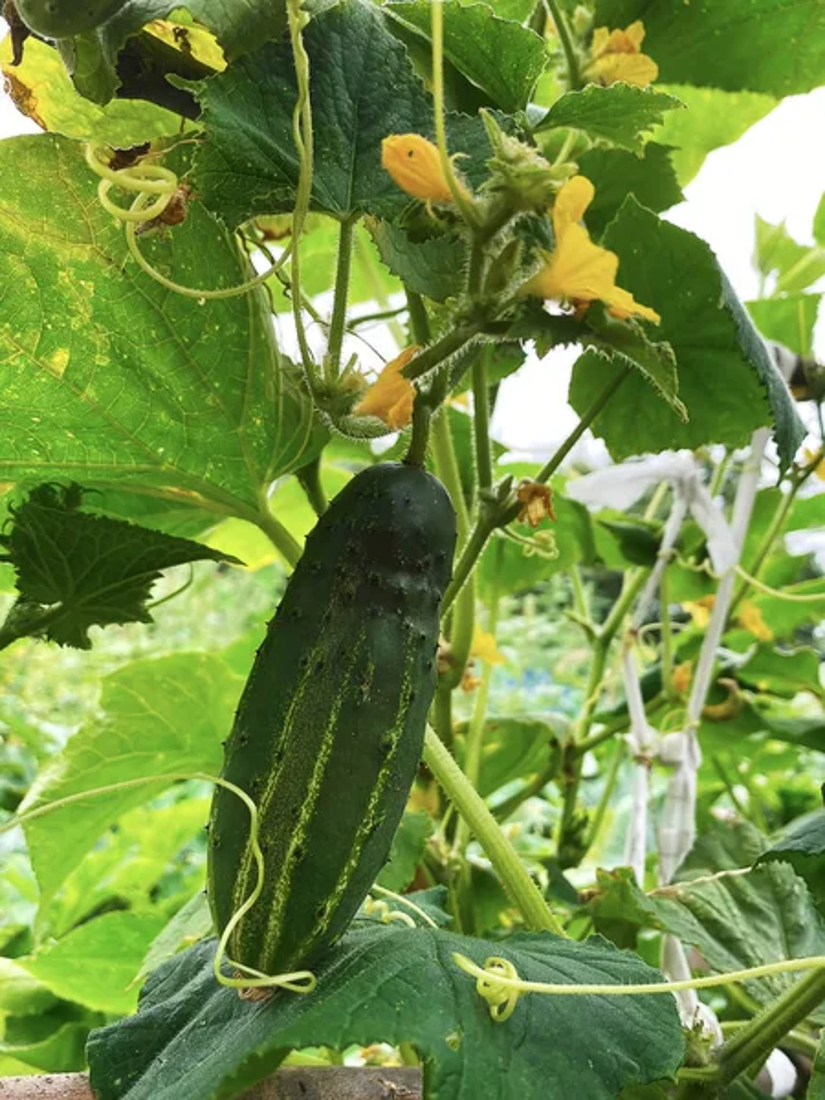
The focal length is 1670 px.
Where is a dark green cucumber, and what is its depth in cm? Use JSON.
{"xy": [334, 717], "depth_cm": 43.9}
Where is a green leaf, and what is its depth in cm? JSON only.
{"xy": [699, 349], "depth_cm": 59.2}
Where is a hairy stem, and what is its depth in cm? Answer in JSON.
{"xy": [490, 836], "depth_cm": 52.1}
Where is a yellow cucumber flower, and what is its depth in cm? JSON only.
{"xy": [582, 261], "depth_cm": 42.4}
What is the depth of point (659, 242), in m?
0.560
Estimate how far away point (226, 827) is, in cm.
44.8
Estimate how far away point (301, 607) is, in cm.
45.2
